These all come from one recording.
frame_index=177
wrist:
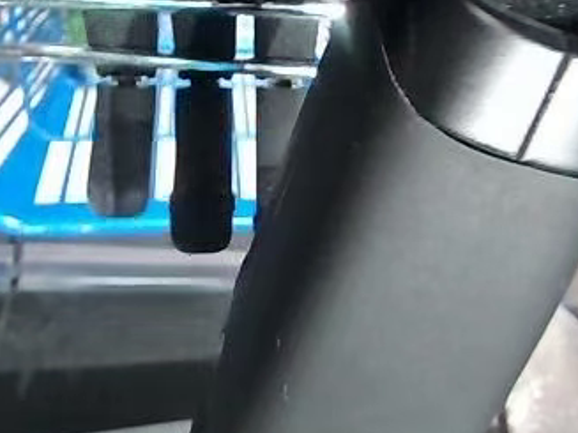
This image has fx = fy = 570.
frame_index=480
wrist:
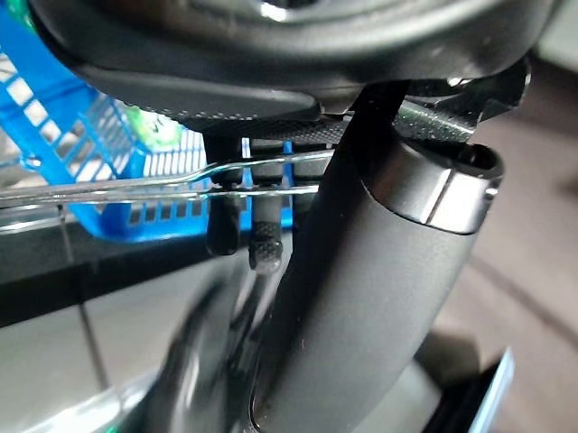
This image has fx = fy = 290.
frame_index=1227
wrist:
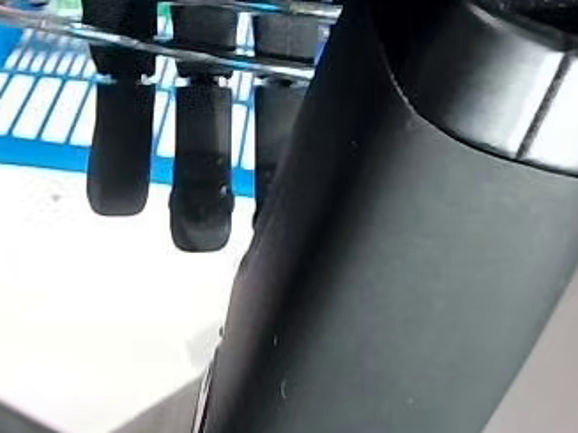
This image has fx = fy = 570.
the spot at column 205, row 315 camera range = 102.8 cm
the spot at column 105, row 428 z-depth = 110.4 cm
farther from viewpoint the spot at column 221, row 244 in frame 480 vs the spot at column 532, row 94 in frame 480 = The spot at column 532, row 94 in frame 480
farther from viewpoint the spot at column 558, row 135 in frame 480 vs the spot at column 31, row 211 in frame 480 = The spot at column 558, row 135 in frame 480
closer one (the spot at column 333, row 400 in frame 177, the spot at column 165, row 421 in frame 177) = The spot at column 333, row 400 in frame 177
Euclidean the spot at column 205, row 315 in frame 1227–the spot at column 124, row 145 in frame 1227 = 88.8 cm
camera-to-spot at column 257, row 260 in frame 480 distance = 19.2 cm
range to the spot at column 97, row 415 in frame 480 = 44.1 cm
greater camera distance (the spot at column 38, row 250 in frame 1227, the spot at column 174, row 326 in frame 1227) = The spot at column 174, row 326 in frame 1227
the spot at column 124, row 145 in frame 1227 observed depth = 16.5 cm
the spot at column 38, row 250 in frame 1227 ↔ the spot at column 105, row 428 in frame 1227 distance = 47.2 cm
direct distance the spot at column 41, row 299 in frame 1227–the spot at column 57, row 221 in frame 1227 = 14.1 cm
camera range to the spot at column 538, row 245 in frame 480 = 86.5 cm
